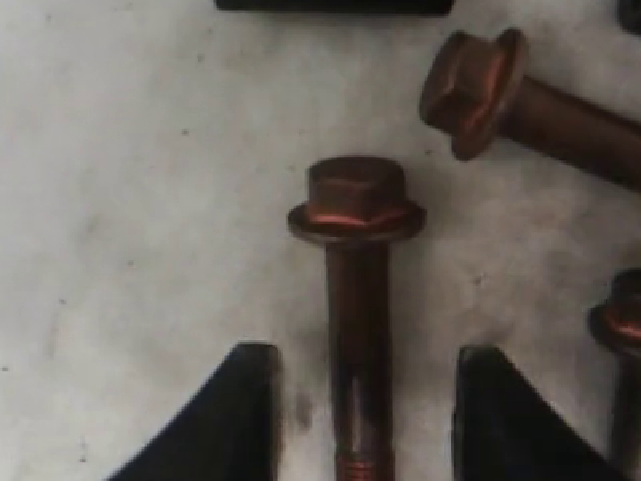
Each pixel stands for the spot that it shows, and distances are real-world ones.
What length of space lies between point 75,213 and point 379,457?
0.063 m

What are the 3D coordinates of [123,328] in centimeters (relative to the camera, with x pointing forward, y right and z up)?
(13.6, -3.3, -1.5)

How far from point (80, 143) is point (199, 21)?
27 millimetres

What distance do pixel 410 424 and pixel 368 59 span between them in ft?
0.206

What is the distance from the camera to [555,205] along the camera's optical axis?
127 millimetres

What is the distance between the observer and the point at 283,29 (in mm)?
120

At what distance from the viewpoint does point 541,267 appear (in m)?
0.130

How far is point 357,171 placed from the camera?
11.4 cm

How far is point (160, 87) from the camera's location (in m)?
0.124

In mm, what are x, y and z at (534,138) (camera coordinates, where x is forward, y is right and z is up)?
(112, 31, 15)

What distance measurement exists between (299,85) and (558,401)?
7.0cm

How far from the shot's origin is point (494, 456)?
0.303 ft

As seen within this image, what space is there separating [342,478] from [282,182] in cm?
5.0

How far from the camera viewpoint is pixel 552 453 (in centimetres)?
8.5

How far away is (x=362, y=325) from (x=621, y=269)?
0.146ft

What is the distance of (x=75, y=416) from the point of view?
141 mm

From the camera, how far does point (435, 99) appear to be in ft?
0.358

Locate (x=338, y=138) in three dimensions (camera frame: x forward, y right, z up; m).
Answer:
(0.125, 0.003, 0.016)
